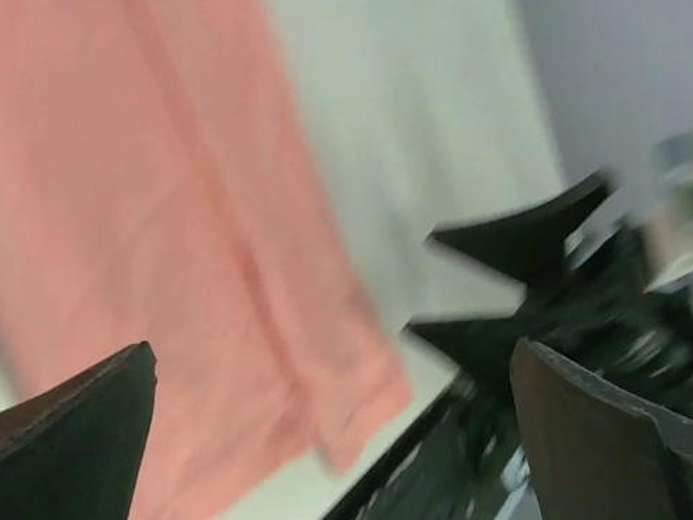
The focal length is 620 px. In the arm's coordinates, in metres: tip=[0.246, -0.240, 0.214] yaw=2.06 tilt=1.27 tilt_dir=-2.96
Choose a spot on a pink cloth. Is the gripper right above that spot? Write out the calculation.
Pink cloth: at (74, 49)
Where the gripper would land: (48, 397)
Gap right in the picture ≈ -0.013 m, after correcting for the viewing angle (in raw pixels, the point is right of the landing spot)
Gap up in the picture ≈ 0.172 m
Picture right, in the arm's axes = (cos(yaw), sin(yaw)) = (cos(2.06), sin(2.06)) = (-0.470, 0.883)
Picture up, in the arm's axes = (-sin(yaw), cos(yaw)) = (-0.883, -0.470)
Move = gap right × picture right + gap up × picture up = -0.013 × (-0.470, 0.883) + 0.172 × (-0.883, -0.470) = (-0.146, -0.092) m
Target = tip + move = (0.246, -0.240) + (-0.146, -0.092) = (0.100, -0.332) m
Distance to move = √((-0.146)² + (-0.092)²) = 0.173 m
Lined up (within 0.02 m)? 0.173 ≥ 0.02, so no
